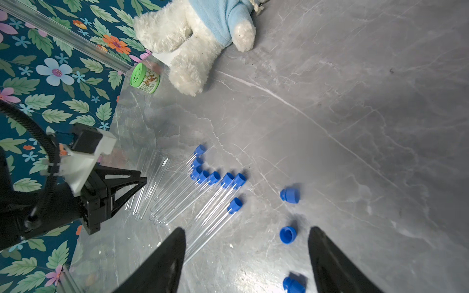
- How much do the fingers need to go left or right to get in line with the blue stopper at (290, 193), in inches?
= 2.2 right
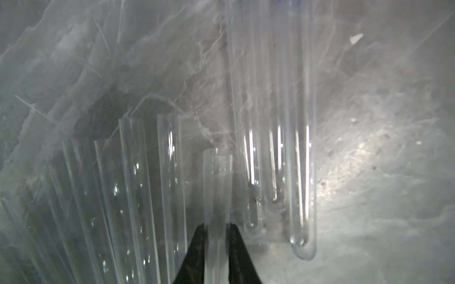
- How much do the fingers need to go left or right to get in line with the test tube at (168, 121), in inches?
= 1.5 left
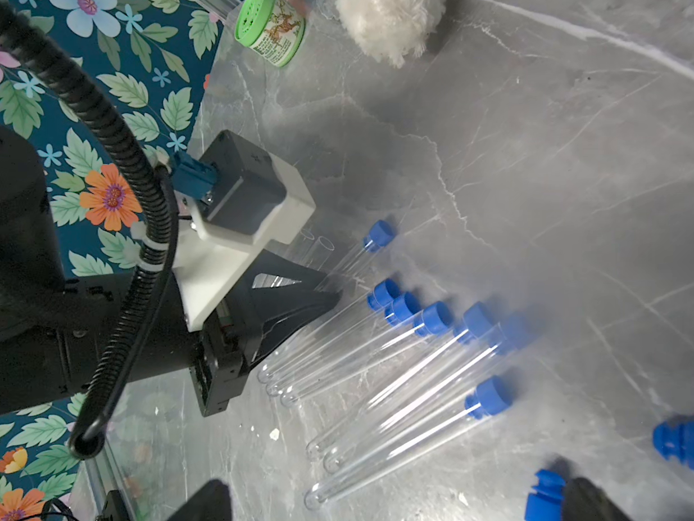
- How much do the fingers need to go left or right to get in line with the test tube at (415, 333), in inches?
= 0.6 right
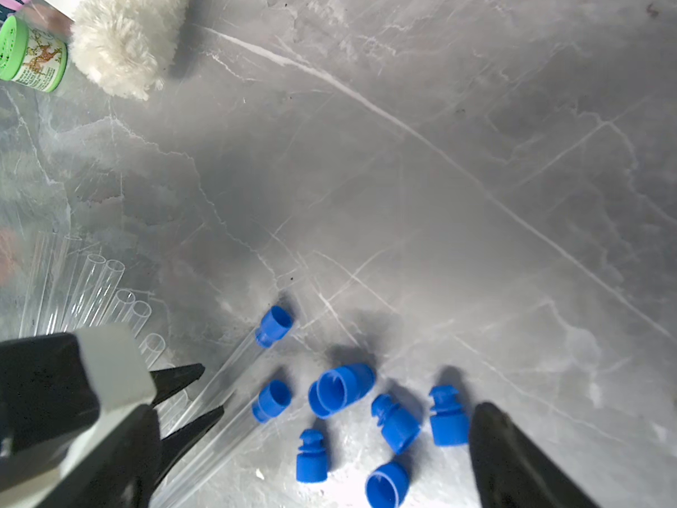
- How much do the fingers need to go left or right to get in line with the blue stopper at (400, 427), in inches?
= 1.6 right
